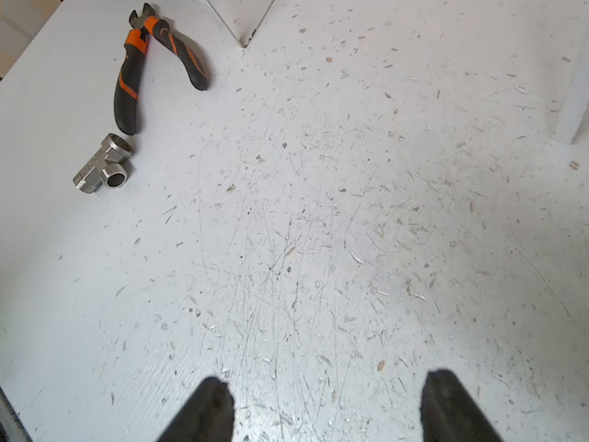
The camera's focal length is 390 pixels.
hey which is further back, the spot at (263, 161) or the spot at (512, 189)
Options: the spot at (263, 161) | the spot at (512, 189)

the spot at (263, 161)

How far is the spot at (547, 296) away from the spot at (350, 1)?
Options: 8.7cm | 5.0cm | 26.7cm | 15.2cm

26.7cm

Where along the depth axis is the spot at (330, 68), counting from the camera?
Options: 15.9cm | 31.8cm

31.8cm

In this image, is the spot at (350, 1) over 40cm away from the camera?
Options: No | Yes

No

